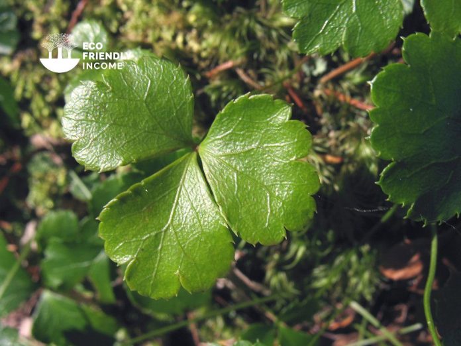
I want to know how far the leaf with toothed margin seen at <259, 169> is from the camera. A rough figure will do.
The camera depth at the leaf with toothed margin seen at <259, 169> is 0.09 m.

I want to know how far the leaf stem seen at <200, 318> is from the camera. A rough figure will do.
The camera depth at the leaf stem seen at <200, 318> is 0.11 m.

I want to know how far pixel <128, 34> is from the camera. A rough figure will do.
The camera depth at pixel <128, 34> is 0.12 m.

